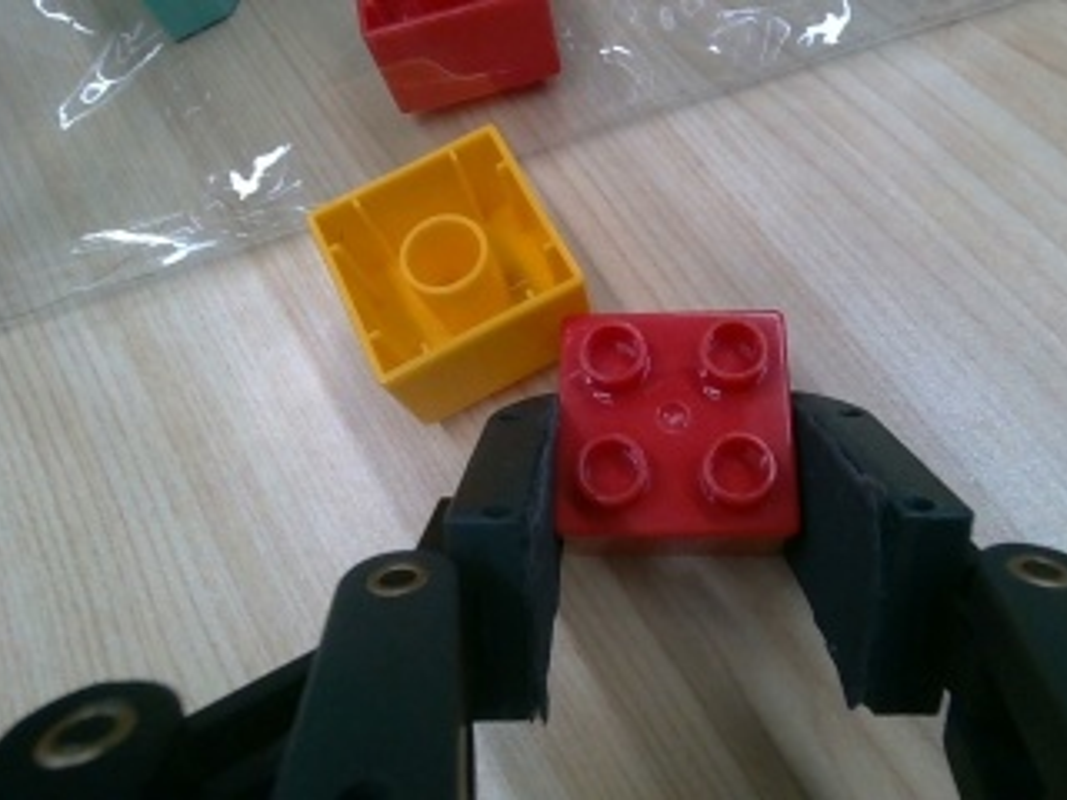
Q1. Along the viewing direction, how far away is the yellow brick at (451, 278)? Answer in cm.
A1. 11.3 centimetres

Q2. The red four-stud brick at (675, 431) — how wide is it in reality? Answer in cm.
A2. 2.7 centimetres

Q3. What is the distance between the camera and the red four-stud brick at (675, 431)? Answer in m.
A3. 0.085 metres

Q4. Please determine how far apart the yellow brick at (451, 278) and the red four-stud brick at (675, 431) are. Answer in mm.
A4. 48 millimetres

